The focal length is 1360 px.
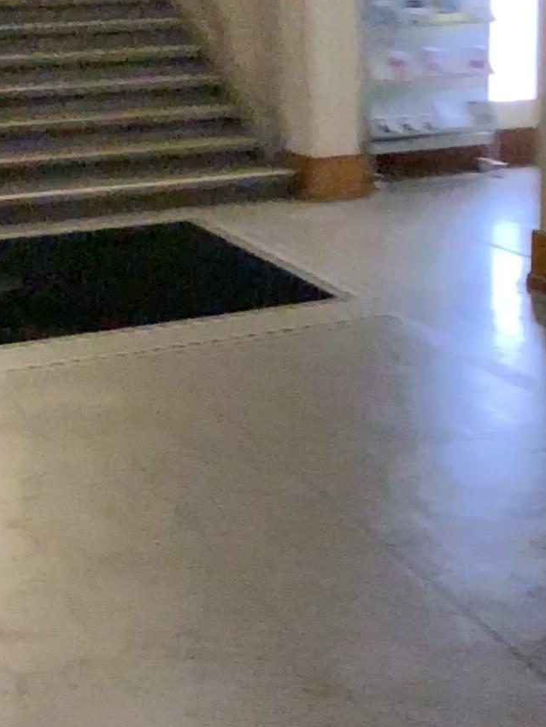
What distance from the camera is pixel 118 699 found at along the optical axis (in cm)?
283

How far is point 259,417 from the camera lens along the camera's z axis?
4474 mm

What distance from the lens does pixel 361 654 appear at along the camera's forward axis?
9.70 ft

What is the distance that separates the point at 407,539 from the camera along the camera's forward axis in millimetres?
3518

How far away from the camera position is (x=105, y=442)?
4309 mm

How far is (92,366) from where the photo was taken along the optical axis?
5.06m

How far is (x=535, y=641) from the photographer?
296cm
